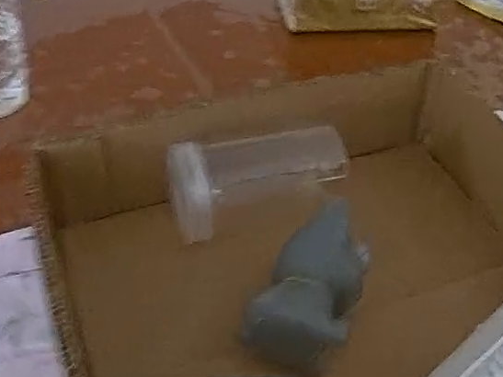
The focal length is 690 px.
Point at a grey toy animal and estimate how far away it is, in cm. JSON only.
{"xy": [297, 319], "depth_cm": 27.9}
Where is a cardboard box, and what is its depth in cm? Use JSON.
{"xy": [465, 223], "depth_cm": 37.0}
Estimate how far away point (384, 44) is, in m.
0.528
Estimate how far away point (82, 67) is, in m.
0.522
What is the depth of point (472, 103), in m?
0.355
